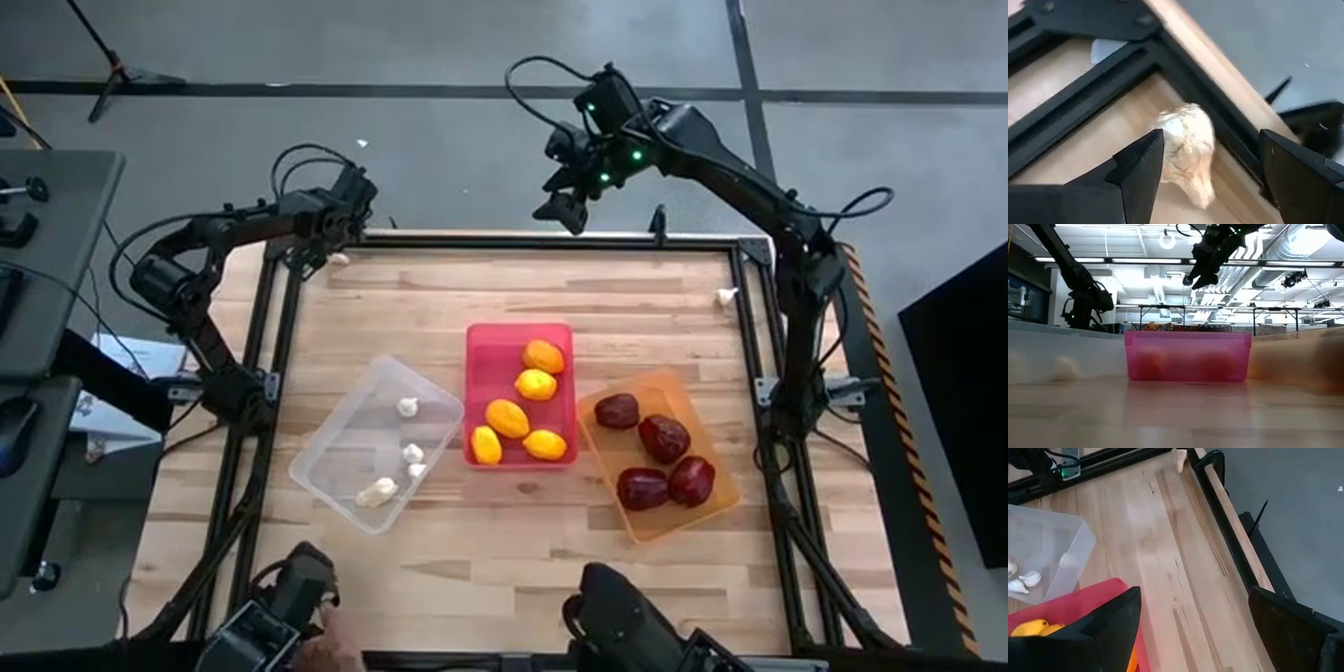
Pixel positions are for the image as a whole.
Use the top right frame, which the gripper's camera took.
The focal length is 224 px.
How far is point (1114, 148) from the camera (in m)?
0.150
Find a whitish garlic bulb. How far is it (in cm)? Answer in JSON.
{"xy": [1186, 147], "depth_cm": 12.1}
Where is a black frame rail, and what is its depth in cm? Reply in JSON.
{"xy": [1199, 94], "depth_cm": 15.0}
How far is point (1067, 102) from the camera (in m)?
0.136
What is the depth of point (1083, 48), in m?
0.155
